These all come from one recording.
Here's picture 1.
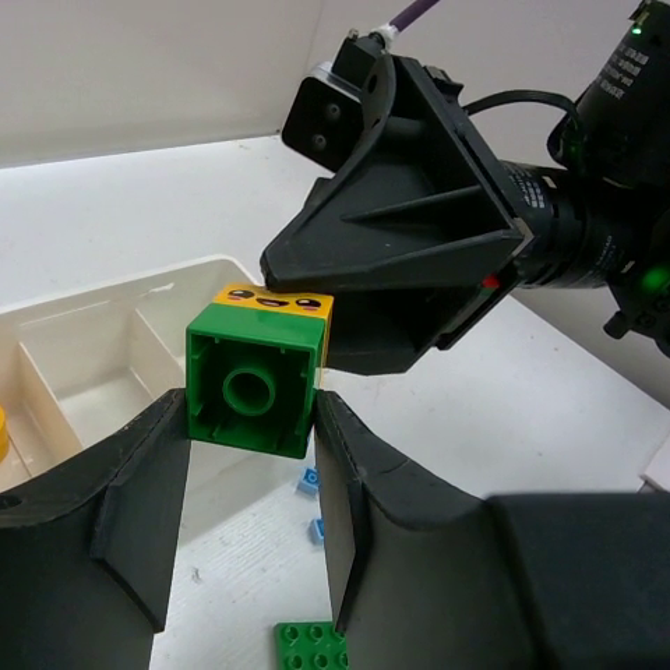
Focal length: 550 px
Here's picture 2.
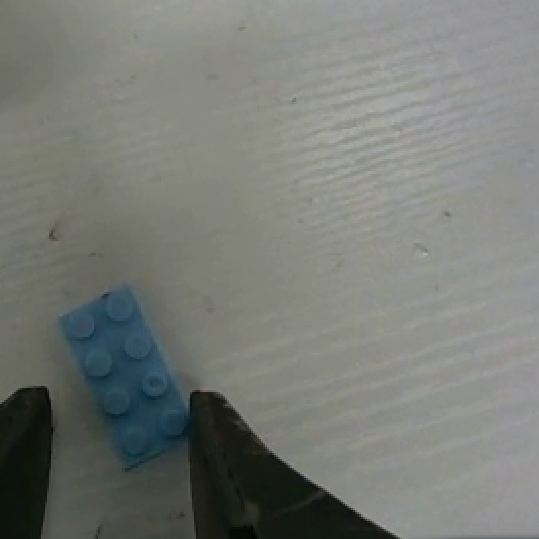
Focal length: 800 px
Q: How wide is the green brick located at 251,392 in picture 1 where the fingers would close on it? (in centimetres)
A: Maybe 3.2 cm.
